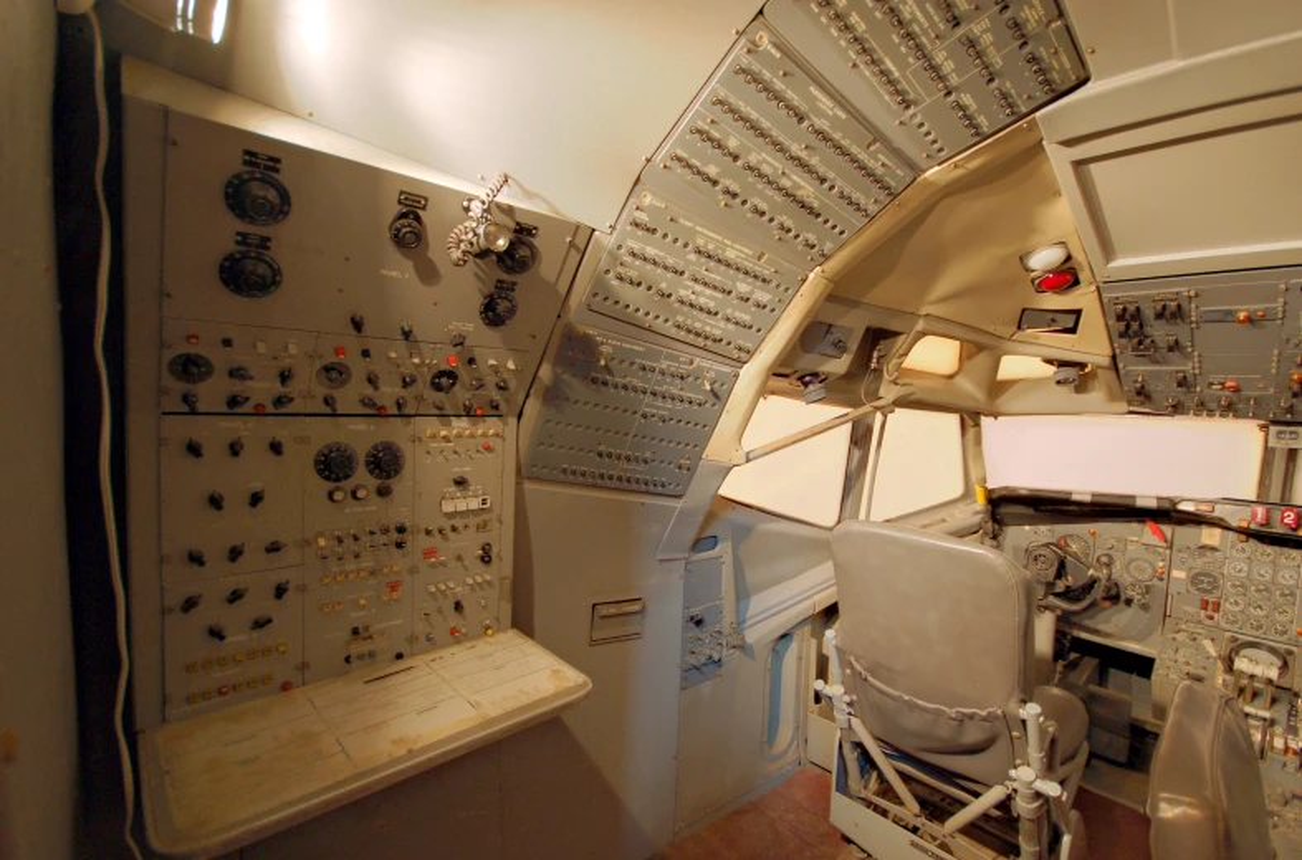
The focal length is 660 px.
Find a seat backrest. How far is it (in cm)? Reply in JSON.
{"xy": [935, 644], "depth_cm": 141.3}
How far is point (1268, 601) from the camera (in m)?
1.91
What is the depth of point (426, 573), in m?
1.28
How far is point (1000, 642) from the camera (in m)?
1.32
